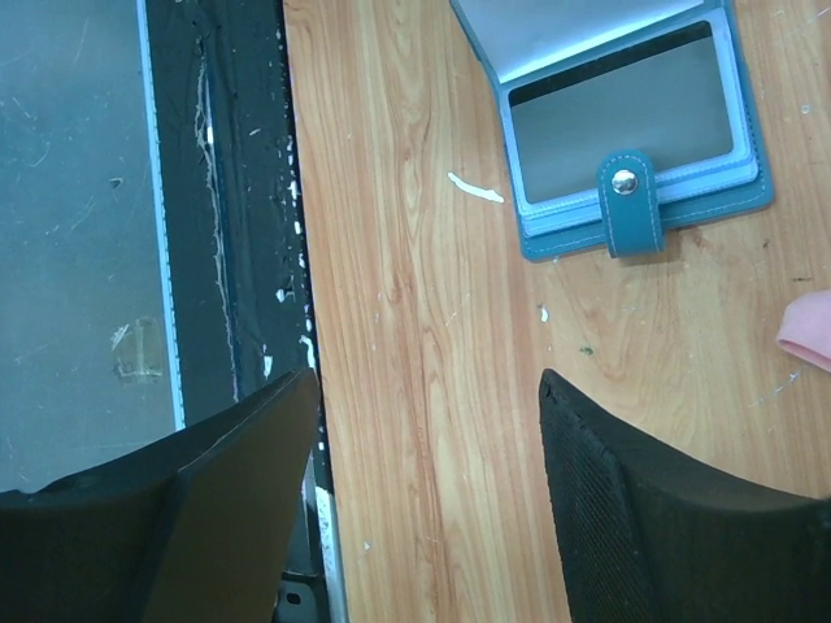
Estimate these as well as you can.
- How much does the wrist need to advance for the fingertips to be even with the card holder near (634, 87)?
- About 13.6 cm.
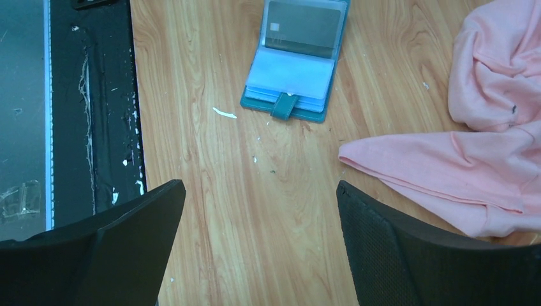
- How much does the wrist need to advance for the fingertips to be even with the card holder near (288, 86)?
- About 18.4 cm.
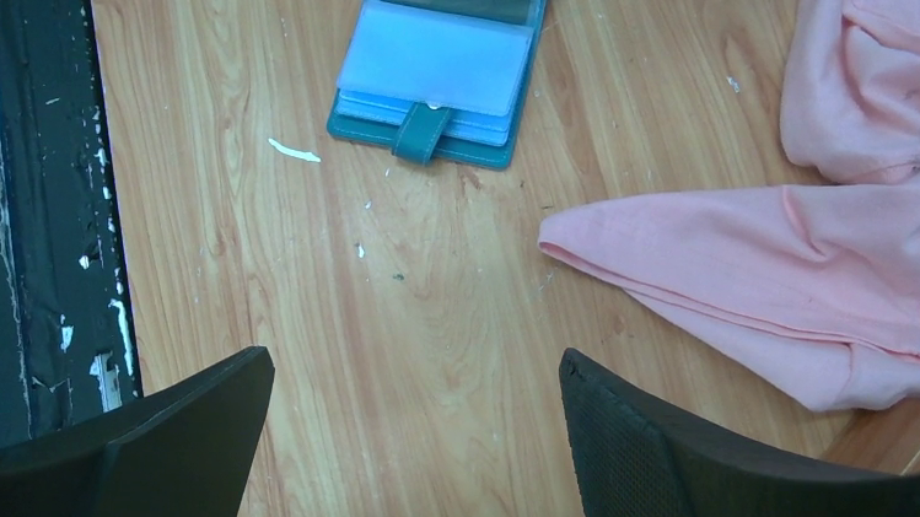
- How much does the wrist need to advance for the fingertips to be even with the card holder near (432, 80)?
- About 18.3 cm.
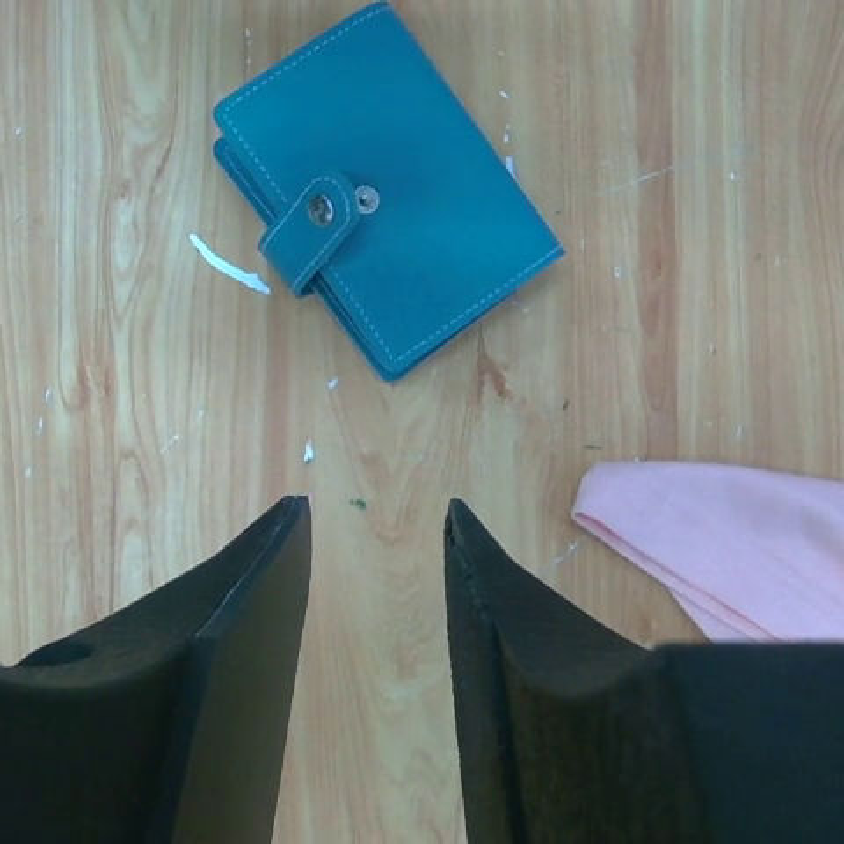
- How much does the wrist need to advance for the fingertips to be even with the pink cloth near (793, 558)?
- About 5.8 cm.
